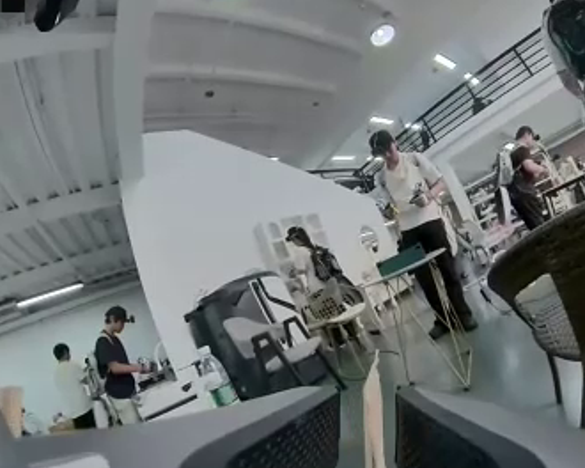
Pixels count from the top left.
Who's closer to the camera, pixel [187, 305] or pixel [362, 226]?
Pixel [187, 305].
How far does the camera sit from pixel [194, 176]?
3.31 m.
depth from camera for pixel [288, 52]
5.24 m.
